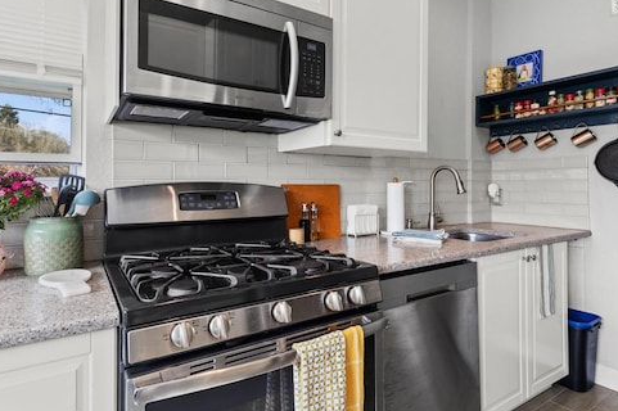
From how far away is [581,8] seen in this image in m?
2.55

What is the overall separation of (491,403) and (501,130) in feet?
6.34

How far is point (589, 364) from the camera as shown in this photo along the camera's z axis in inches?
94.4

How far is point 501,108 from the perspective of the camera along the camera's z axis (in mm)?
2918

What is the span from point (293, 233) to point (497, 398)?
4.01 ft

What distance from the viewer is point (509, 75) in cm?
283

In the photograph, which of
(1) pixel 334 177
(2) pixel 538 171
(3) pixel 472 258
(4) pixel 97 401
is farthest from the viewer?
(2) pixel 538 171

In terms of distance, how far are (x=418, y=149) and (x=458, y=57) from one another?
1.24 m

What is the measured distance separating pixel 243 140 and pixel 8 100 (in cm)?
93

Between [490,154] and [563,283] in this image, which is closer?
[563,283]

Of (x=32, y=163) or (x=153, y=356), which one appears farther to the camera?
(x=32, y=163)

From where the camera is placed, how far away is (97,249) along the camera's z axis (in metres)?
1.50

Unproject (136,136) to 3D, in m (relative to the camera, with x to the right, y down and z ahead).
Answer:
(-0.71, -0.28, 1.56)

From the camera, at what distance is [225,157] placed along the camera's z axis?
1790 millimetres

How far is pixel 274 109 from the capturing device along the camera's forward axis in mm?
1517

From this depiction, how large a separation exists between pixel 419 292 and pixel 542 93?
6.50 ft

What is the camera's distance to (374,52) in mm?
1835

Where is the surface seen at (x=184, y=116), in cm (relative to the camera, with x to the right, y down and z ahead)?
(-50, -35, 151)

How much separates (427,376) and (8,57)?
197 cm

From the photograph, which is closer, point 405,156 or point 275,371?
point 275,371

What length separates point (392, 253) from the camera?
1683 millimetres

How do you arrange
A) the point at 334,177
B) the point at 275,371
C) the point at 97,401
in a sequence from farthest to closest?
the point at 334,177
the point at 275,371
the point at 97,401

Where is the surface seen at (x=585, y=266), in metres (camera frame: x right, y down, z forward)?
(1.73, 0.38, 2.55)
